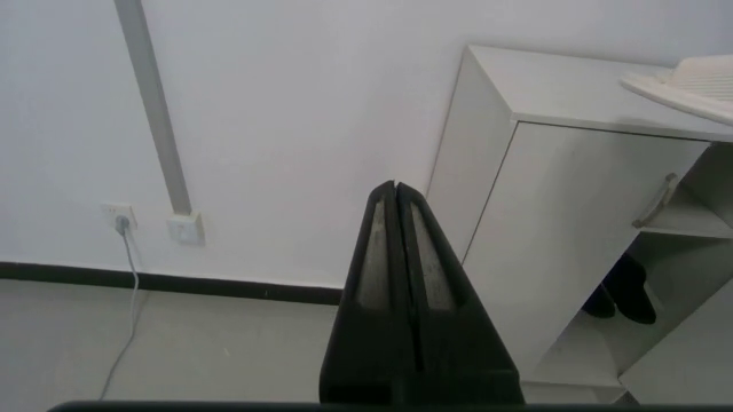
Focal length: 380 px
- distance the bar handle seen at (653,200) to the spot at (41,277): 128.2 cm
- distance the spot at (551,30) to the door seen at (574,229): 31.7 cm
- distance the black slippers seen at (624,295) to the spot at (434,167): 43.6 cm
